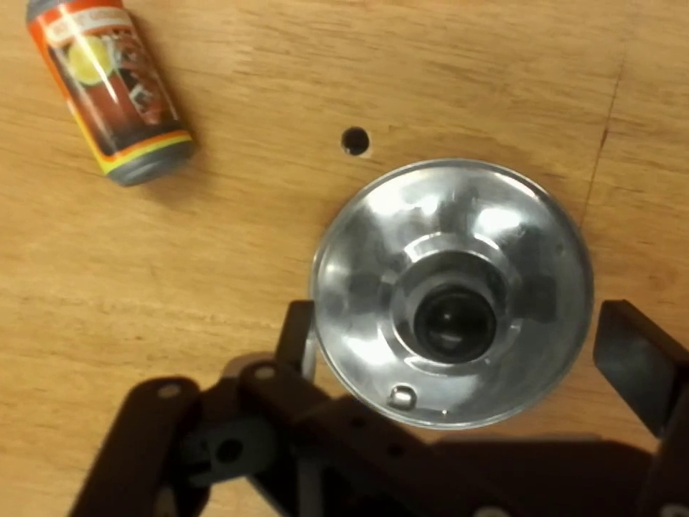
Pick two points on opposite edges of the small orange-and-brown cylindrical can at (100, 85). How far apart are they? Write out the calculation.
Real size ≈ 2.7 cm
Endpoints: (67, 102), (151, 60)
Size in the image = sqrt((151 - 67)^2 + (102 - 60)^2) = 94 px
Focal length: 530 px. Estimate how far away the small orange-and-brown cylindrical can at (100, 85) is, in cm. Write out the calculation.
Depth = focal length * real size / size in the image = 530 * 2.7 / 94 = 15.2 cm
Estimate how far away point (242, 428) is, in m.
0.111
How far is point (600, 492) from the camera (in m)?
0.083
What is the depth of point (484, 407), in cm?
18.4
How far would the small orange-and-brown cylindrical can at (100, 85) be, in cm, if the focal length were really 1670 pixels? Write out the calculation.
Depth = focal length * real size / size in the image = 1670 * 2.7 / 94 = 48.0 cm
